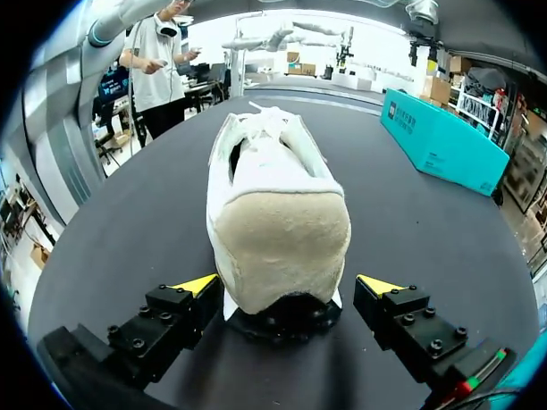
farther object (the surface at (346, 304) | the surface at (274, 322)): surface at (346, 304)
farther object (the surface at (265, 371) | the surface at (149, 124)): surface at (149, 124)
farther object (the surface at (342, 64) | the surface at (235, 280)): surface at (342, 64)
the surface at (281, 62) distance from lens (centimeters): 336
distance from the surface at (235, 280) to the surface at (149, 124) (centimeters): 127
